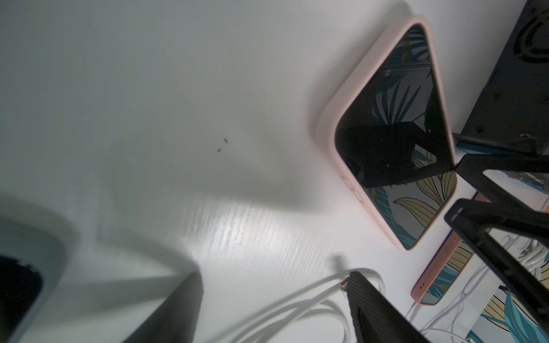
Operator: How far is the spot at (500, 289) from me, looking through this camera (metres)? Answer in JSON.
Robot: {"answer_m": 0.508}
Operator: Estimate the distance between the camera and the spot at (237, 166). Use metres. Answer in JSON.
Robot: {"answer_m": 0.085}
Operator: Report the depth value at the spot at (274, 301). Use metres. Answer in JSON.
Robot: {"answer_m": 0.125}
